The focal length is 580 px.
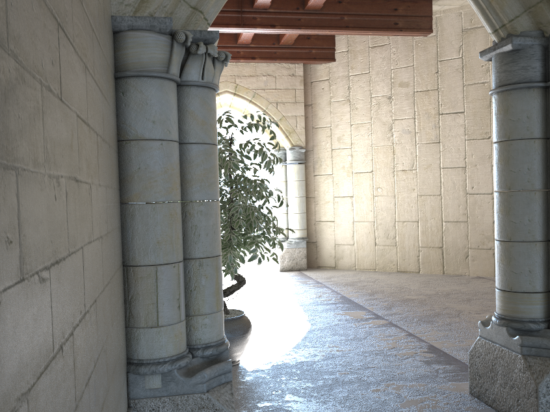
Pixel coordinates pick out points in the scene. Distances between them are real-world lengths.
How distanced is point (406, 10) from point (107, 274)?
604cm

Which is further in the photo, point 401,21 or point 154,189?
point 401,21

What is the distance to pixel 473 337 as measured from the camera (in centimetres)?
415

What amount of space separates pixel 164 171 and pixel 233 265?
1.46 meters

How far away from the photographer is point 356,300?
5.75 metres

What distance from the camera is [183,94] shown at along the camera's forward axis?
230cm

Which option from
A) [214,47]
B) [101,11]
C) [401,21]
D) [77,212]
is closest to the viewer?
[77,212]

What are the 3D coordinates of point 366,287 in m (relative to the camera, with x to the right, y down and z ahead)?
(1.05, 0.93, 6.53)

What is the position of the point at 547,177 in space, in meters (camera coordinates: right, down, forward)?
(1.24, -0.13, 2.61)

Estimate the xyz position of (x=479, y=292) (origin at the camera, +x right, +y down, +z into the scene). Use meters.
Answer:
(2.13, 0.90, 5.97)

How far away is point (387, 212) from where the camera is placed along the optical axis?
7.77 metres

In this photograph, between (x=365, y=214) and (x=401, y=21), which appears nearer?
(x=401, y=21)

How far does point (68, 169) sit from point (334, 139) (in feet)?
23.9

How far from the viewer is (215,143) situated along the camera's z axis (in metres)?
2.40

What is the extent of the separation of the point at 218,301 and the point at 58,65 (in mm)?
1531

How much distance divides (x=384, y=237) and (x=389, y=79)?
6.93 feet

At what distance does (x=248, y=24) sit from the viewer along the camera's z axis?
21.1 feet

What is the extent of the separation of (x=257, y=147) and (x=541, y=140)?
758 cm

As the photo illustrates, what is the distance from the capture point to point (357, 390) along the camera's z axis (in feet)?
10.2

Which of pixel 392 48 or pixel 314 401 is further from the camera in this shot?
pixel 392 48

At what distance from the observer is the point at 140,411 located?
2126 millimetres

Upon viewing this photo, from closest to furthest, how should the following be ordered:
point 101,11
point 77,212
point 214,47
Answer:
point 77,212 → point 101,11 → point 214,47

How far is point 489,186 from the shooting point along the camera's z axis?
7016 mm
